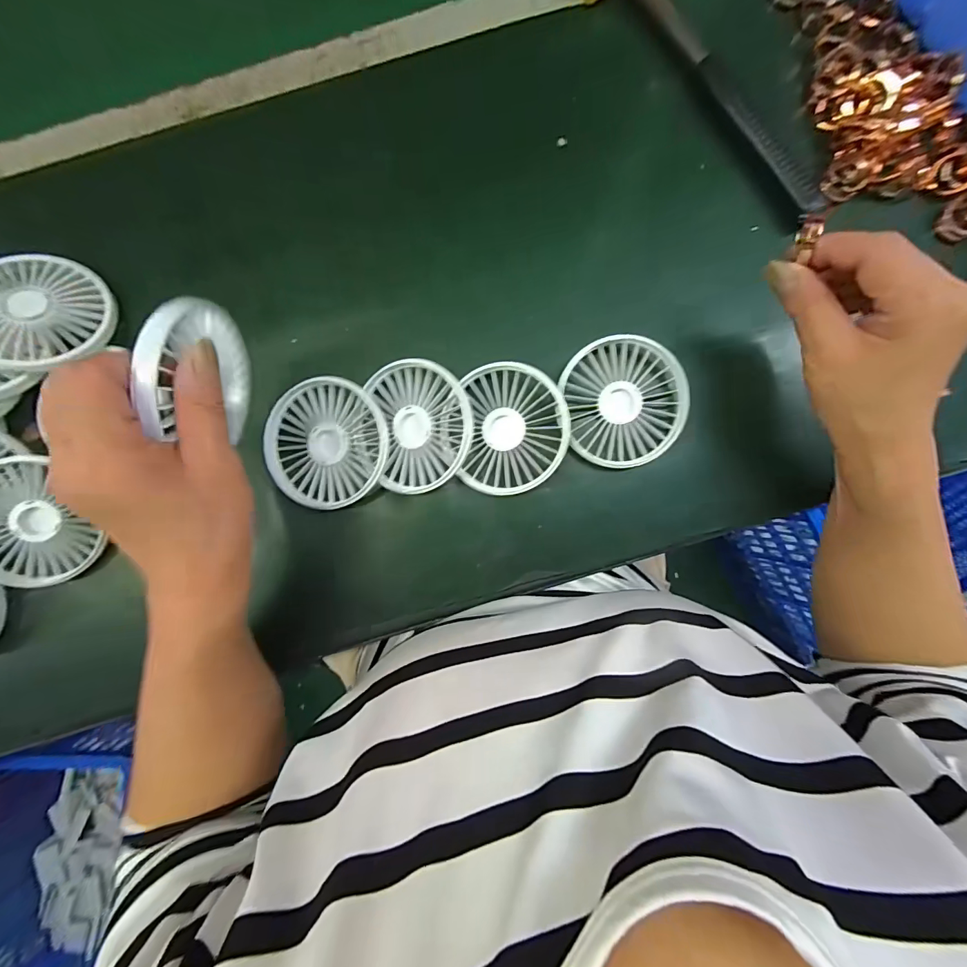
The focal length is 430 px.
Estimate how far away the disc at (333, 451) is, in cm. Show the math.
Endpoints: (325, 375), (325, 510)
True size: about 9.4 cm
Size in the image = 510 - 375 = 135 px
Distance from the camera = focal length * true size / size in the image = 430 * 9.4 / 135 = 29.9 cm
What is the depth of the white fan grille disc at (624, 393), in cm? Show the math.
Endpoints: (623, 334), (623, 469)
True size: about 9.4 cm
Size in the image = 469 - 334 = 135 px
Distance from the camera = focal length * true size / size in the image = 430 * 9.4 / 135 = 29.9 cm
